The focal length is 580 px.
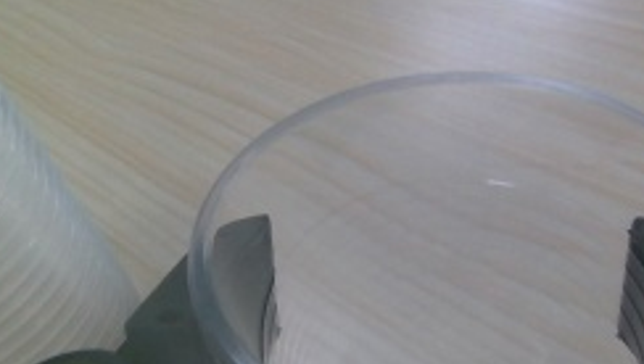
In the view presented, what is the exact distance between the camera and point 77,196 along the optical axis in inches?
9.18

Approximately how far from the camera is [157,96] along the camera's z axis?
0.276 m

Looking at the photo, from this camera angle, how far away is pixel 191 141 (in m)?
0.248

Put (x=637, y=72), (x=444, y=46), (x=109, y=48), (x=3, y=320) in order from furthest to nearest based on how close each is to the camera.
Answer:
(x=109, y=48) → (x=444, y=46) → (x=637, y=72) → (x=3, y=320)

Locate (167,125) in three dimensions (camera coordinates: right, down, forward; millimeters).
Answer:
(-65, -24, 258)

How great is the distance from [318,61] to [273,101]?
0.035m

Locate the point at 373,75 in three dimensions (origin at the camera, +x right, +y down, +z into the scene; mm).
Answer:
(24, -48, 265)

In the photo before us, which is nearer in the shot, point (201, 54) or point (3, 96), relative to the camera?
point (3, 96)

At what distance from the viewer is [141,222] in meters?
0.217

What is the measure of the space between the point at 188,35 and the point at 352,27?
0.085 meters

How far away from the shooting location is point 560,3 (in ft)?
0.953

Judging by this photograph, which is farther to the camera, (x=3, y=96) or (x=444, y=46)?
(x=444, y=46)

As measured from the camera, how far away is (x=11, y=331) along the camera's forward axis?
0.458 ft

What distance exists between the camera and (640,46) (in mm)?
254

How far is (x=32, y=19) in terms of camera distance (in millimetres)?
351

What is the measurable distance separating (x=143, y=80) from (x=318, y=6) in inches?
3.90

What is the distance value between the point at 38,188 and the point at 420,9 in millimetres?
220
